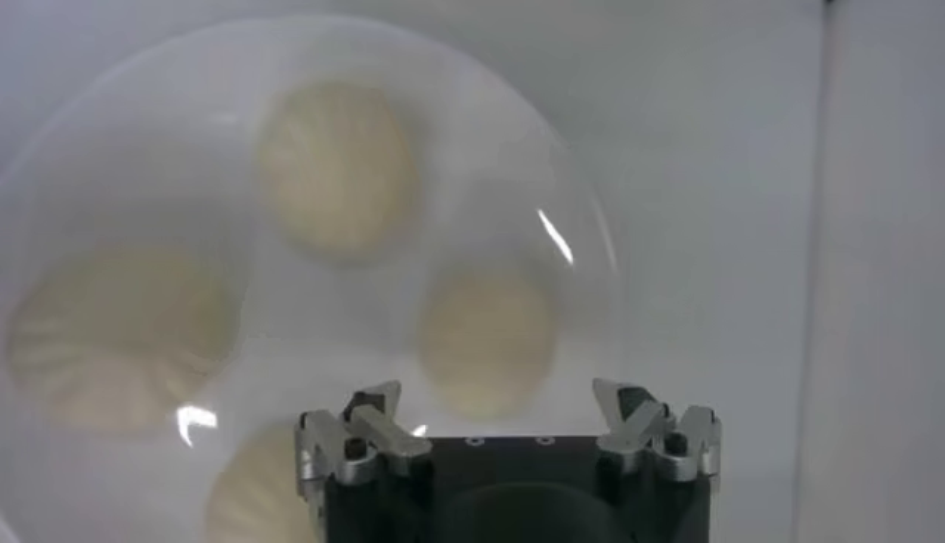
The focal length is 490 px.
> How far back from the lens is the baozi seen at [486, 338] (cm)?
27.8 centimetres
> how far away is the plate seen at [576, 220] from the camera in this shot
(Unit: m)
0.279 metres
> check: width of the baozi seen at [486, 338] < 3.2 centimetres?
no
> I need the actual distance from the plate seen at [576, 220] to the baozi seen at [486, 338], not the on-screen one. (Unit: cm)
8.4 centimetres
